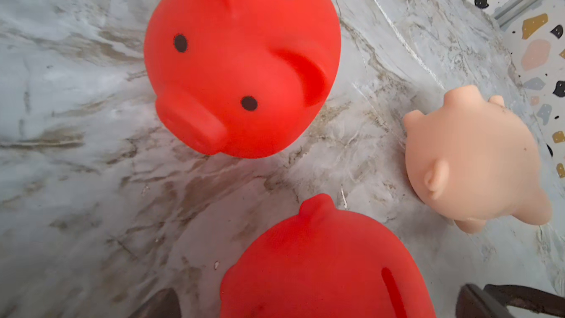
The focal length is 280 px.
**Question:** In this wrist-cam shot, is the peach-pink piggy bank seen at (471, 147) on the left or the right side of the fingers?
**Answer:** right

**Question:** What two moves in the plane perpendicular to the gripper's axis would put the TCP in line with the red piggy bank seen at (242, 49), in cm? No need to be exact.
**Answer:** left: 3 centimeters; up: 7 centimeters

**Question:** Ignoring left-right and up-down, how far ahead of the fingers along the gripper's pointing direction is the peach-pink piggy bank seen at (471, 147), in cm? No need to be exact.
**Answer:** 13 centimeters

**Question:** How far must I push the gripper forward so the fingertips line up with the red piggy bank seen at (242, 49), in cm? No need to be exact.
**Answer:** 6 centimeters

